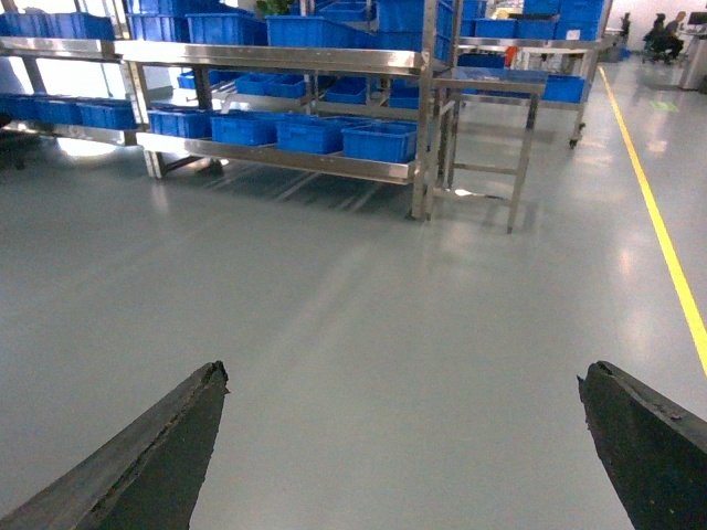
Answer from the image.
Q: camera to point (42, 23) distance pls
Tell me briefly.
A: The camera is 2786 millimeters from point (42, 23).
Q: Give me the range from the camera to point (689, 294). Tell me briefly.
A: I'd say 1942 millimeters.
Q: Is point (96, 475) less than 40 millimeters from the camera? Answer yes or no.
A: no
Q: So which is further, point (206, 374) or point (317, 148)? Tell me briefly.
A: Point (317, 148) lies farther out.
Q: What's the range from the camera to point (212, 430)? Tell me briefly.
A: The camera is 92 millimeters from point (212, 430).
Q: Quick one: depth of point (197, 431)? Tell me briefly.
A: I'd estimate 85 millimeters.
